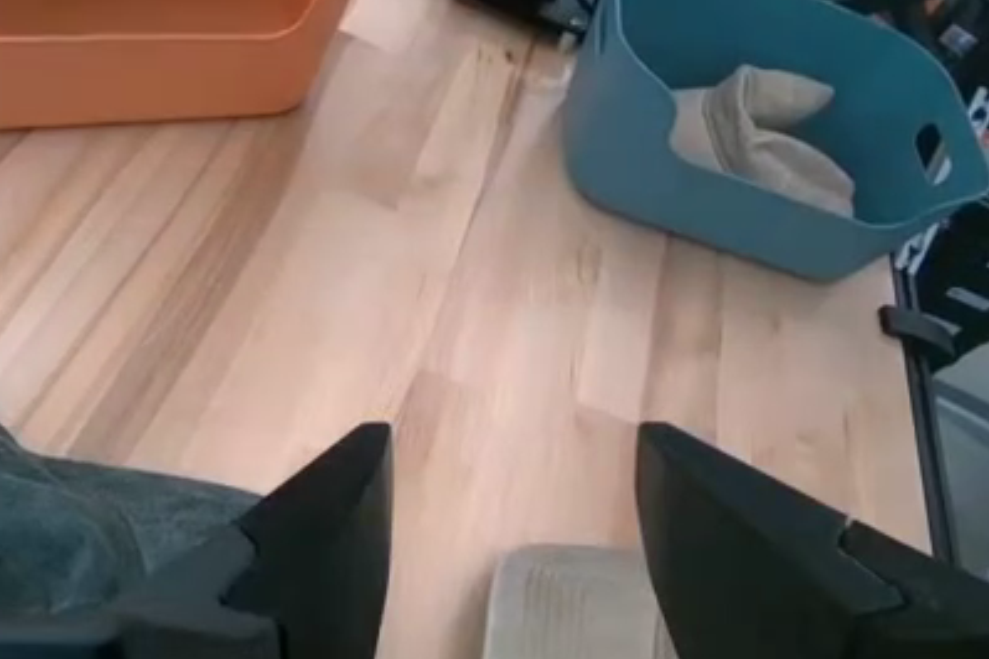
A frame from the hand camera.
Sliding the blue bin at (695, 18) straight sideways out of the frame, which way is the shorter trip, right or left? right
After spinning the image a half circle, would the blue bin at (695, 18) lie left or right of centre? left
